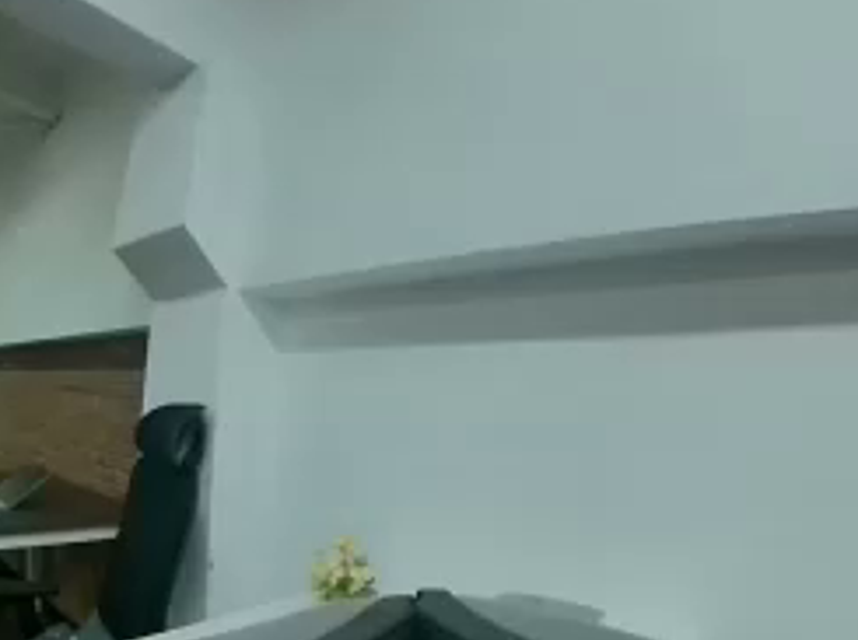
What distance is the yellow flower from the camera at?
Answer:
1043 millimetres.
